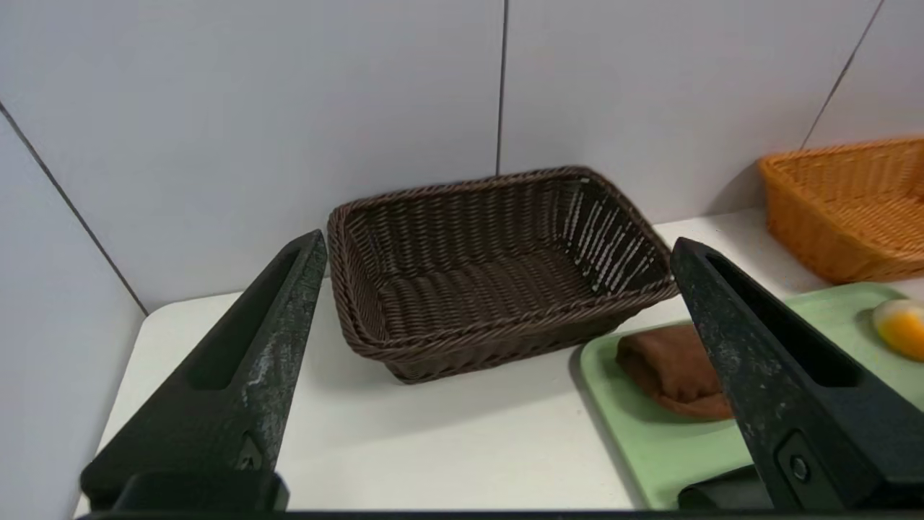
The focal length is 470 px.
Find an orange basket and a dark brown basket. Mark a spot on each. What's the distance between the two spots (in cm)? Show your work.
Orange basket: at (845, 190), depth ≈ 61.2 cm
Dark brown basket: at (492, 269), depth ≈ 53.0 cm
Offset in the image plane ≈ 48.7 cm
Depth offset = 61.2 - 53.0 = 8.2 cm
Total distance = √(offset in the image plane² + depth offset²) = √(48.7² + 8.2²) = 49.4 cm
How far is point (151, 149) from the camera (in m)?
0.40
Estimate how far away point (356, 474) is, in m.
0.37
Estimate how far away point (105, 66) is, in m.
0.35
